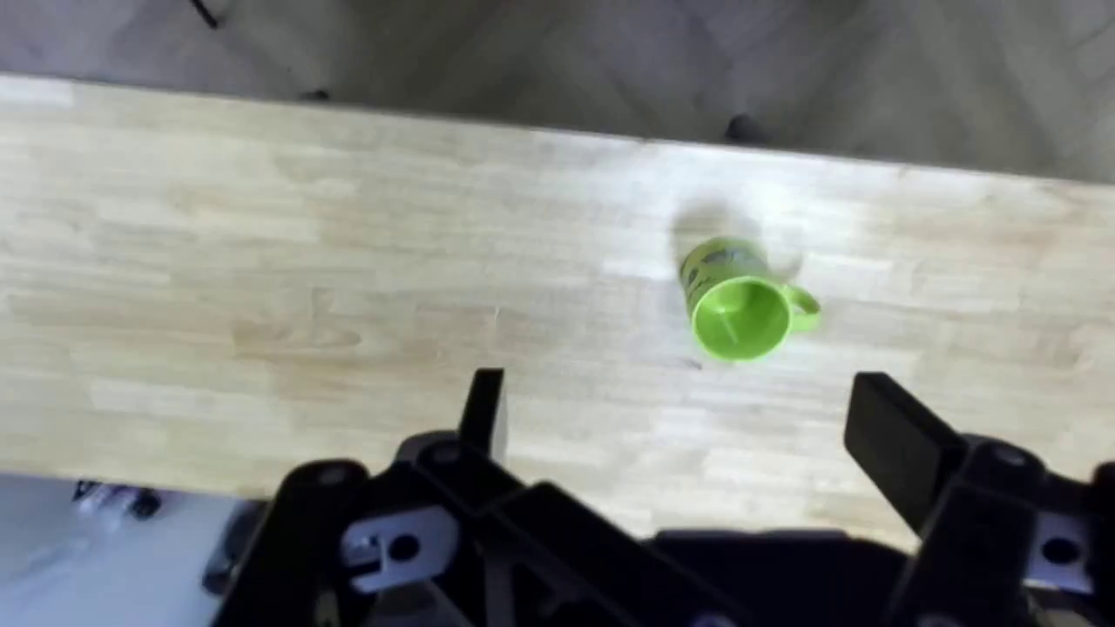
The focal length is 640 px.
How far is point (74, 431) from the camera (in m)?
0.800
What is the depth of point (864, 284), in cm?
62.8
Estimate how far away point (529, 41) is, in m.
1.211
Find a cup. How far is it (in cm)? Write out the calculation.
Position in the image: (749, 310)
Endpoints: (710, 239), (773, 350)
Size in pixels = sqrt((773 - 710)^2 + (350 - 239)^2) = 128 px
Real size: about 11.8 cm
Distance from the camera = focal length * real size / size in pixels = 640 * 11.8 / 128 = 59.0 cm
